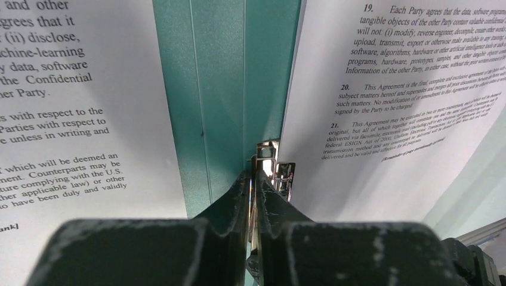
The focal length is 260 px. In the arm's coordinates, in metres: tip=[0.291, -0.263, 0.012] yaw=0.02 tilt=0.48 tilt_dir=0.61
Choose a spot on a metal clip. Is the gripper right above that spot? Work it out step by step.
Metal clip: pixel (271, 157)
Going straight down, the gripper lands at: (252, 176)
Gap right in the image ≈ 0.011 m
Gap up in the image ≈ 0.012 m
Image right, in the arm's axes = (cos(yaw), sin(yaw)) = (cos(0.02), sin(0.02)) = (1.000, 0.020)
Image up, in the arm's axes = (-sin(yaw), cos(yaw)) = (-0.020, 1.000)
Move = gap right × image right + gap up × image up = 0.011 × (1.000, 0.020) + 0.012 × (-0.020, 1.000) = (0.011, 0.012) m
New position = tip + move = (0.291, -0.263) + (0.011, 0.012) = (0.302, -0.251) m
Distance to move = √(0.011² + 0.012²) = 0.016 m
Lined up (within 0.02 m)? 0.016 < 0.02, so yes
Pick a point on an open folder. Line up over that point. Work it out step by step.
Open folder: pixel (221, 89)
Going straight down, the gripper lands at: (252, 176)
Gap right in the image ≈ -0.015 m
Gap up in the image ≈ 0.056 m
Image right, in the arm's axes = (cos(yaw), sin(yaw)) = (cos(0.02), sin(0.02)) = (1.000, 0.020)
Image up, in the arm's axes = (-sin(yaw), cos(yaw)) = (-0.020, 1.000)
Move = gap right × image right + gap up × image up = -0.015 × (1.000, 0.020) + 0.056 × (-0.020, 1.000) = (-0.016, 0.056) m
New position = tip + move = (0.291, -0.263) + (-0.016, 0.056) = (0.275, -0.207) m
Distance to move = √((-0.016)² + 0.056²) = 0.058 m
Already lined up (within 0.02 m)? 0.058 ≥ 0.02, so no
